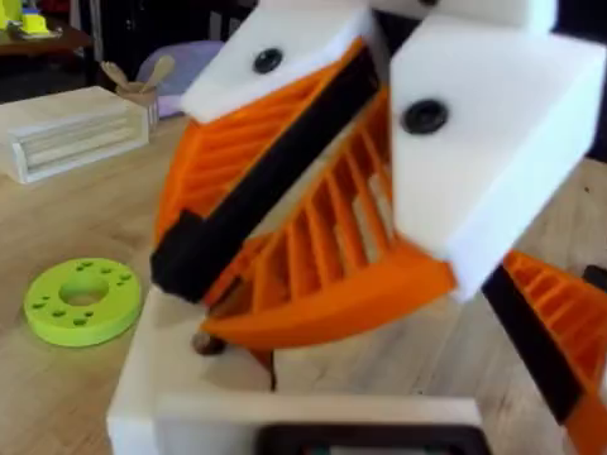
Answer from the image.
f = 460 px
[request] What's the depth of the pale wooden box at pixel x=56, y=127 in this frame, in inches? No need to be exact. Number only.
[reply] 22
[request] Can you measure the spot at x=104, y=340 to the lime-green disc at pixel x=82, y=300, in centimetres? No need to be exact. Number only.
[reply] 5
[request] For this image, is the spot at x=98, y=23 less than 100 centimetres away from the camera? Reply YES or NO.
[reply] NO.
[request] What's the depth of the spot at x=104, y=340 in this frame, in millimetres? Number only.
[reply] 355
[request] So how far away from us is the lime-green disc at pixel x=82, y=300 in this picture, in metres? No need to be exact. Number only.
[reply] 0.38
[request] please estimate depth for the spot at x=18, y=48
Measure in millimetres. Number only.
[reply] 1301
